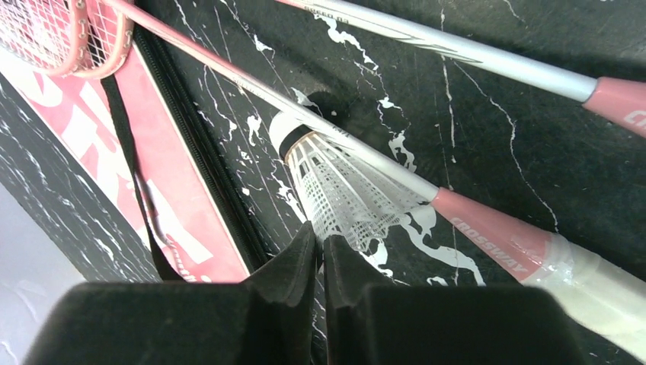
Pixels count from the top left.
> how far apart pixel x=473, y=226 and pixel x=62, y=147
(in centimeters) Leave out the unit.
43.0
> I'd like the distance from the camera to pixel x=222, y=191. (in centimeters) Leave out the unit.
23.6
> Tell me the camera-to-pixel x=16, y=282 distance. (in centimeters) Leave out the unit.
61.4
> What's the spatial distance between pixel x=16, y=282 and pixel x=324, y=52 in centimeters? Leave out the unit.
78.1
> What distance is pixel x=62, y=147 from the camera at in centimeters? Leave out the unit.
36.7
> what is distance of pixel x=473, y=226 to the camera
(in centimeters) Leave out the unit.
12.9
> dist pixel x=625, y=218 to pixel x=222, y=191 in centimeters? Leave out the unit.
21.8
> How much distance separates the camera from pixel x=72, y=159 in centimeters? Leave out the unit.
36.8
